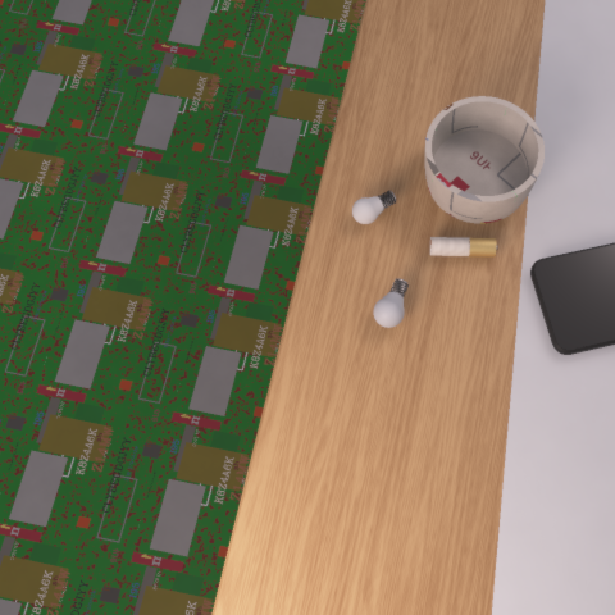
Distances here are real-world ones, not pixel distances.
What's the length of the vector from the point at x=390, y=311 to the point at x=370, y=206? 9 cm
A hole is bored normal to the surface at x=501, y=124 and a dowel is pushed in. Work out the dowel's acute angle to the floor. 5°
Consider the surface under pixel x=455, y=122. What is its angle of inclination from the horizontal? 86°
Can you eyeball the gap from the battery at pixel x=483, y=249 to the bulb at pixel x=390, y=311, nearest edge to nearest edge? 3 cm
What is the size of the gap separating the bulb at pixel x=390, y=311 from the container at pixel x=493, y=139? 7 cm
